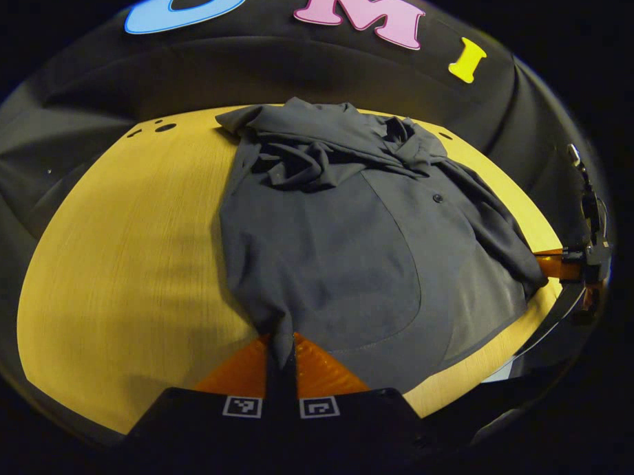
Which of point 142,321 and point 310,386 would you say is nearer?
point 310,386

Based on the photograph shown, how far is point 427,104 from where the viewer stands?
57.6cm

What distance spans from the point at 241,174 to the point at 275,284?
0.525ft

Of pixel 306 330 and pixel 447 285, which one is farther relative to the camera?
pixel 447 285

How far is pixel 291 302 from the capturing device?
14.9cm

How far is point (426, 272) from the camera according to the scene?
189 mm

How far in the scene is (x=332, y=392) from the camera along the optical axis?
72 millimetres

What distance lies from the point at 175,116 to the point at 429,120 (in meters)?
0.84

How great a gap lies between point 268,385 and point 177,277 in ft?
0.41

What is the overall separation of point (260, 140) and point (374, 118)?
345 mm

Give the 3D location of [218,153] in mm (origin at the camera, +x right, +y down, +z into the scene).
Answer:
(-141, -144, 281)

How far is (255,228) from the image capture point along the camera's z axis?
7.63 inches

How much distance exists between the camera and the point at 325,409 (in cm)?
5.6

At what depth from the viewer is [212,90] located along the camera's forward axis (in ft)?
1.23

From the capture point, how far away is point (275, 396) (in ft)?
0.22

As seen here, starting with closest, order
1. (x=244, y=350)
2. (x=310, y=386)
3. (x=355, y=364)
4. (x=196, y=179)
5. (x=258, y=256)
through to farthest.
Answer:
1. (x=310, y=386)
2. (x=244, y=350)
3. (x=355, y=364)
4. (x=258, y=256)
5. (x=196, y=179)

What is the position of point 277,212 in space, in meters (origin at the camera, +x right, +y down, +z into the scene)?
(-0.039, -0.029, 0.214)

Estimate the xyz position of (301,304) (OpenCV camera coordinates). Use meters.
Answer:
(-0.010, 0.054, 0.149)

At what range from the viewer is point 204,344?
119 mm

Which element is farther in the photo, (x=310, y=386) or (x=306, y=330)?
(x=306, y=330)

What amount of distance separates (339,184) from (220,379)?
0.24 meters

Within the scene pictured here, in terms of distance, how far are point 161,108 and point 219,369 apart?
62.5 centimetres

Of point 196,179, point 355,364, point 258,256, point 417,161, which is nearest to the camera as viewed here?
point 355,364
